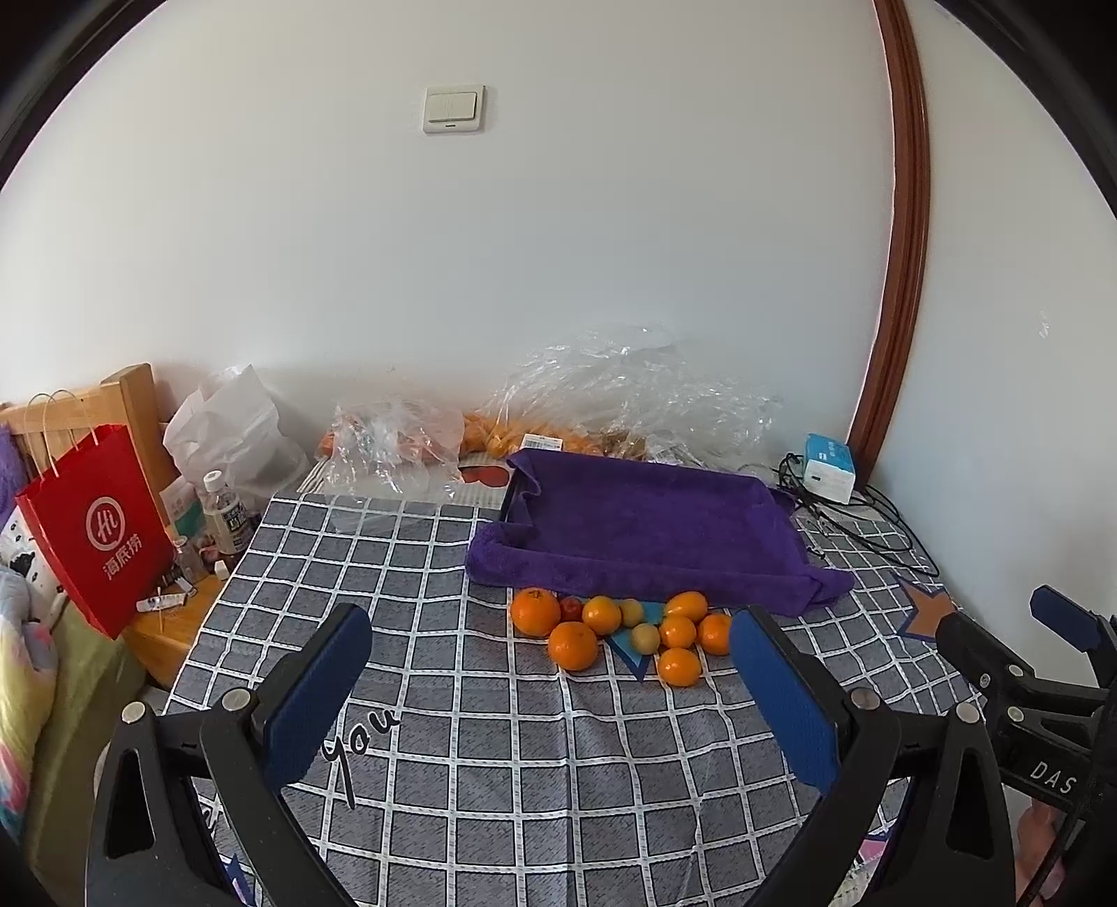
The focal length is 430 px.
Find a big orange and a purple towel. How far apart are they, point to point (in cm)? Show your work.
Big orange: at (533, 609), depth ≈ 34.2 cm
Purple towel: at (587, 524), depth ≈ 48.9 cm
Gap across the image ≈ 8.0 cm
Depth gap = 48.9 - 34.2 = 14.7 cm
Straight-line distance = √(gap across the image² + depth gap²) = √(8.0² + 14.7²) = 16.7 cm
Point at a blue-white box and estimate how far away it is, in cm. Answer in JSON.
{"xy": [828, 461], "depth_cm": 58.6}
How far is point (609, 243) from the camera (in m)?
0.560
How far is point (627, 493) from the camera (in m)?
0.552
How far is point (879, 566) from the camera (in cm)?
44.8
